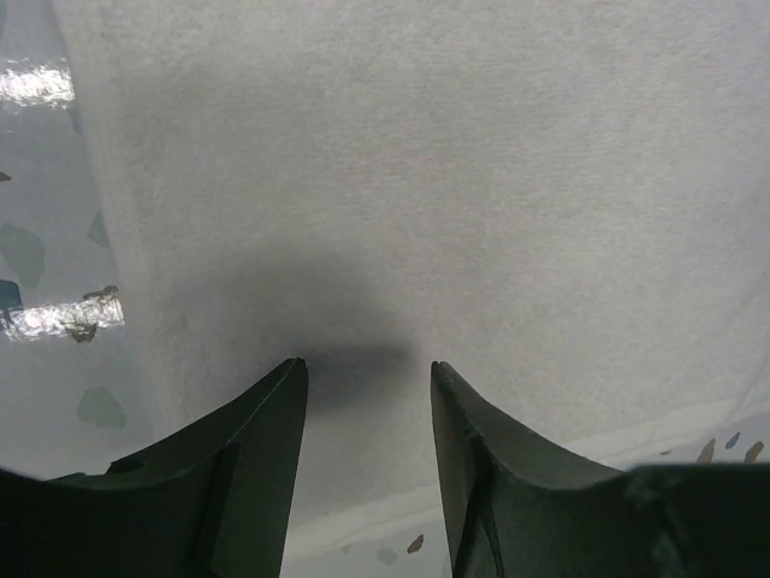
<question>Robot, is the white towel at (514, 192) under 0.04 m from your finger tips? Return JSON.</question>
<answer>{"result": false}</answer>
